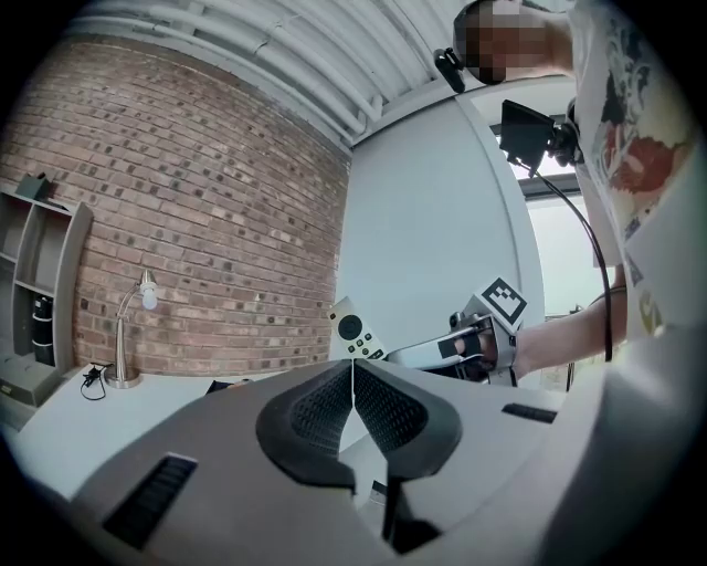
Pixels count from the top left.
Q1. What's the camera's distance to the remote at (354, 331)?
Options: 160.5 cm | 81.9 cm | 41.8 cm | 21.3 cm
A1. 21.3 cm

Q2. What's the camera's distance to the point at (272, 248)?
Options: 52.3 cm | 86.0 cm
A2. 86.0 cm

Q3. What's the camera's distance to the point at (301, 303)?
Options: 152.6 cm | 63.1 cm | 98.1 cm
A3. 98.1 cm

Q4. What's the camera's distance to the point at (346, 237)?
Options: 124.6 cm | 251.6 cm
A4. 124.6 cm

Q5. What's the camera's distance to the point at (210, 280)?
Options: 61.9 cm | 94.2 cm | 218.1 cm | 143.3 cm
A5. 61.9 cm

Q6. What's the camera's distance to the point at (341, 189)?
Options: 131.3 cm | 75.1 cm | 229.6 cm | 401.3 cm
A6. 131.3 cm

